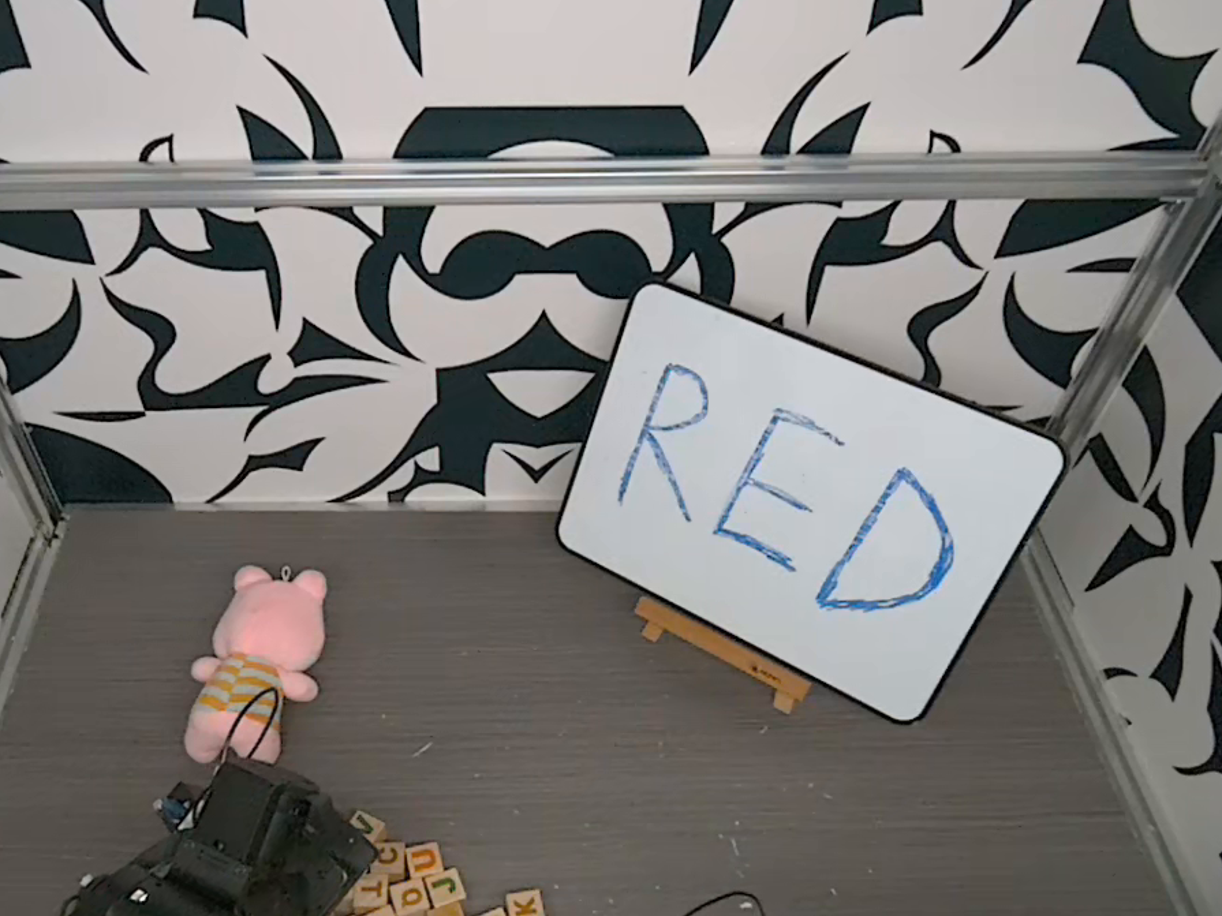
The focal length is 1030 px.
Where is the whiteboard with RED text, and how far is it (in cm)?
(855, 524), 95.1 cm
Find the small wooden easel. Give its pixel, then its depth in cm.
(789, 685), 101.9 cm
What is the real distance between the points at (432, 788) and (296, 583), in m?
0.252
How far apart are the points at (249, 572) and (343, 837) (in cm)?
40.7
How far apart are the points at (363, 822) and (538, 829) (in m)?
0.163
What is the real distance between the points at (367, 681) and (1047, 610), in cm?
77.9
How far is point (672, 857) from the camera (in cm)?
94.9
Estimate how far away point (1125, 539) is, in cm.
110.0
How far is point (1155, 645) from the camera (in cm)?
103.5
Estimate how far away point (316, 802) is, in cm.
65.1
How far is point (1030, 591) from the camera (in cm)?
119.3
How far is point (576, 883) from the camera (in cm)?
93.5
